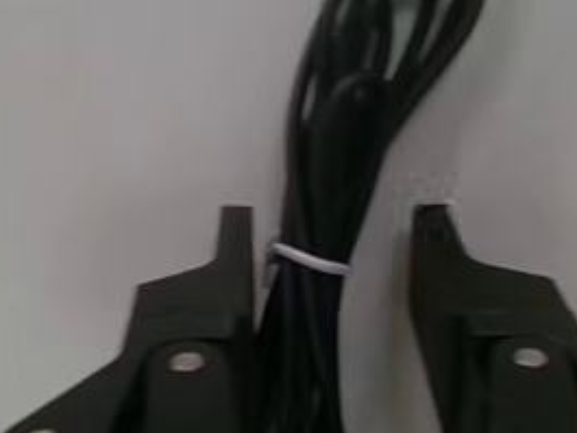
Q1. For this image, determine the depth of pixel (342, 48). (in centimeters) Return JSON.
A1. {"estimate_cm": 15.3}

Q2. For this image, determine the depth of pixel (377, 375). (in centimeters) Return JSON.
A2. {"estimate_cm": 16.8}

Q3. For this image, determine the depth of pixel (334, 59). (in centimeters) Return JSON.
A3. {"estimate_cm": 15.4}

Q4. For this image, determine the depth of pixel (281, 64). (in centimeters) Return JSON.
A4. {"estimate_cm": 16.5}

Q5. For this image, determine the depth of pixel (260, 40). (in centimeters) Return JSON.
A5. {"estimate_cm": 16.6}

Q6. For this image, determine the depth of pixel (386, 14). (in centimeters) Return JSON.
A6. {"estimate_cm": 15.6}

